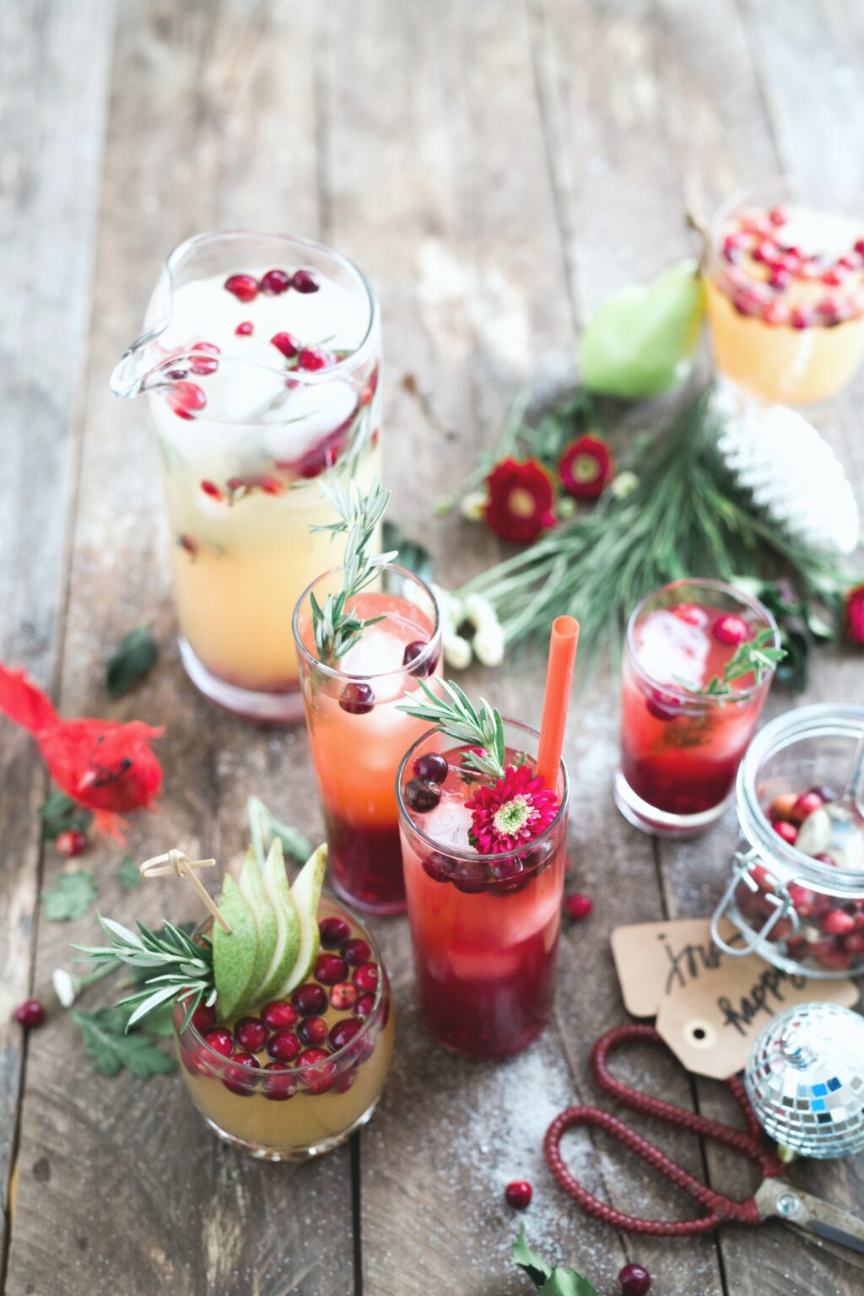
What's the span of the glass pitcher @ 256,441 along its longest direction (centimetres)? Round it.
approx. 21 cm
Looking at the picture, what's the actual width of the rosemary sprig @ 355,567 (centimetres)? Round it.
approx. 3 cm
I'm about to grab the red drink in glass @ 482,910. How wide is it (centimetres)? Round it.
approx. 6 cm
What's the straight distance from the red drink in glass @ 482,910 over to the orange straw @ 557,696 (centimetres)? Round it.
approx. 10 cm
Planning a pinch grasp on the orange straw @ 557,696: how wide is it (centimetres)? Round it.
approx. 1 cm
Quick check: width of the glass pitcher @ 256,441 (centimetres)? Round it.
approx. 12 cm
